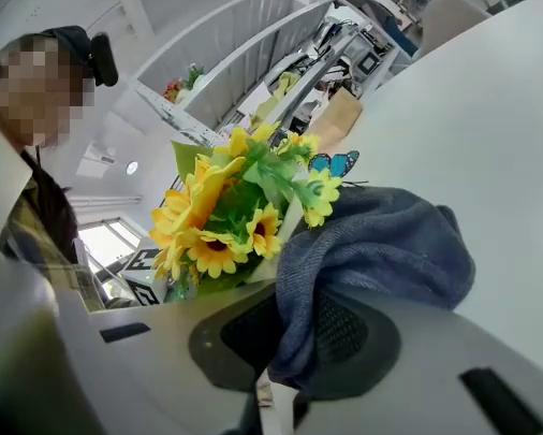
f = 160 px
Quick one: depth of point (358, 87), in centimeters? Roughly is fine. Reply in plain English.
Along the camera's viewing axis, point (358, 87) is 85 centimeters out.
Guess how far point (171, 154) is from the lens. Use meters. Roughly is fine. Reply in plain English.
The estimated depth of point (171, 154) from the camera is 5.73 meters.
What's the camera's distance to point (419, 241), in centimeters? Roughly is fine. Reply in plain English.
Point (419, 241) sits 8 centimeters from the camera.
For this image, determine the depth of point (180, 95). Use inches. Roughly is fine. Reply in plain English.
Point (180, 95) appears at a camera distance of 27 inches.
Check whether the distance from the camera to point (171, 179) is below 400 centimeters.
Nope
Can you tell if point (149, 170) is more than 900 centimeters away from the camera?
Nope
